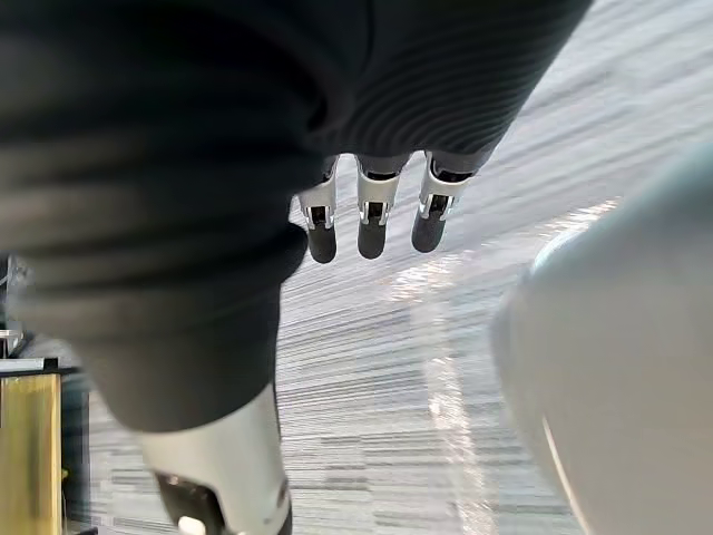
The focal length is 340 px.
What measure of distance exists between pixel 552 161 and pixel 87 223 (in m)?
0.61

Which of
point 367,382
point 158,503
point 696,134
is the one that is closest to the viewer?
point 696,134

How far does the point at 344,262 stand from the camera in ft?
2.29

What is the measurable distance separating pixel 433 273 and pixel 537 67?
539 mm

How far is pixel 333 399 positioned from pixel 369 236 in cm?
55.1

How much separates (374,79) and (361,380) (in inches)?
24.80

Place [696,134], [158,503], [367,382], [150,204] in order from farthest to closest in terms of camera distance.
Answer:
[158,503] → [367,382] → [696,134] → [150,204]

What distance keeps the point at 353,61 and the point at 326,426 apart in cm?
70.5

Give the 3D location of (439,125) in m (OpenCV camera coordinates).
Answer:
(0.023, -0.039, 0.083)

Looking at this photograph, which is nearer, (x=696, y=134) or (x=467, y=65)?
(x=467, y=65)

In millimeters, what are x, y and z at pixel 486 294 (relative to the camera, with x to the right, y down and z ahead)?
(226, 22, 547)

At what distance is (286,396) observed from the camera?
29.13 inches

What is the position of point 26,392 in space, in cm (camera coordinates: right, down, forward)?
(-105.0, 36.5, 107.4)

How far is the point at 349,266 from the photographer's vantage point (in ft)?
2.27

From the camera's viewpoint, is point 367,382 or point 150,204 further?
point 367,382

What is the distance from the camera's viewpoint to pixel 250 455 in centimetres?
6.8

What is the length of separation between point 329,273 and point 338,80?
0.66 metres

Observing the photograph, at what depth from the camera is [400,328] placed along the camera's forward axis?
0.62 metres

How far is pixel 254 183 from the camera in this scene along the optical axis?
0.182 ft

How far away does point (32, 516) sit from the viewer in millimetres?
1011

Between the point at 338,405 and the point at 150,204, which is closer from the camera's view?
the point at 150,204

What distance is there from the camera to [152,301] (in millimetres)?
53

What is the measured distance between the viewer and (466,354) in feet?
1.83
